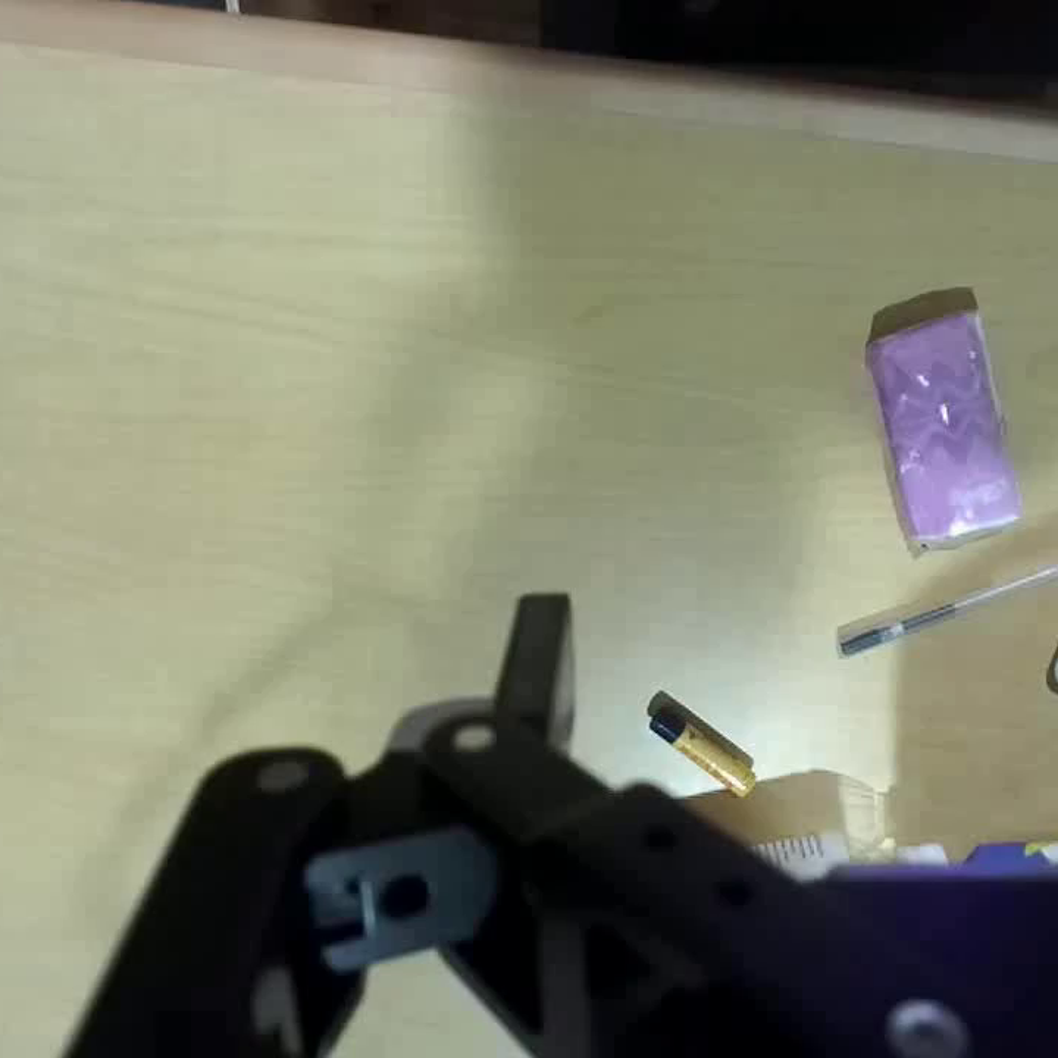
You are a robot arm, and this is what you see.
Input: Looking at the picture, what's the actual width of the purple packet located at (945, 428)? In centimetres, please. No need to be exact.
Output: Somewhere near 6 centimetres.
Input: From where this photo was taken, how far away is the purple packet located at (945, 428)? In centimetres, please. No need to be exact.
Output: Somewhere near 55 centimetres.
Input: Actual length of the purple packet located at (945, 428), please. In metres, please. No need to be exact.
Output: Estimated 0.11 metres.
